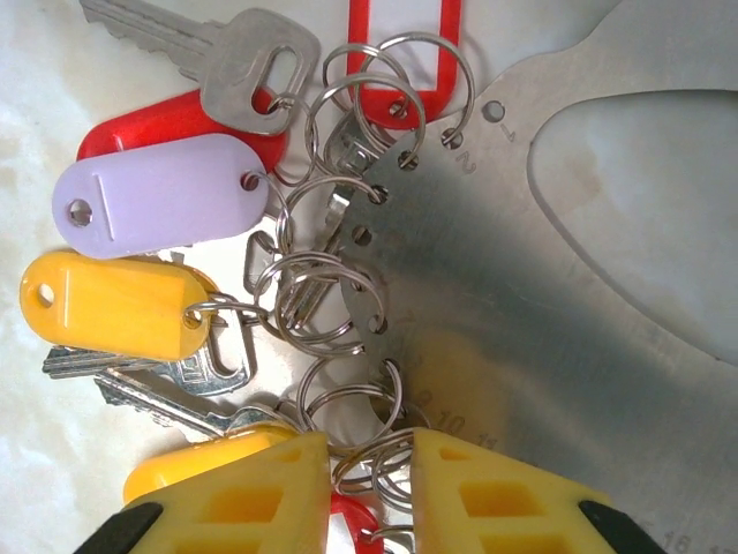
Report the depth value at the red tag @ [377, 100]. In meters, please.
0.094 m, roughly.
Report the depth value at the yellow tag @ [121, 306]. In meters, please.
0.100 m, roughly.
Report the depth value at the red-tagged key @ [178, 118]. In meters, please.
0.097 m, roughly.
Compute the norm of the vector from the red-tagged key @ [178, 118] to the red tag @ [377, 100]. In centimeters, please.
Straight line: 4.3 cm.
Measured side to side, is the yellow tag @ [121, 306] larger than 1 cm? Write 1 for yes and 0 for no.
1
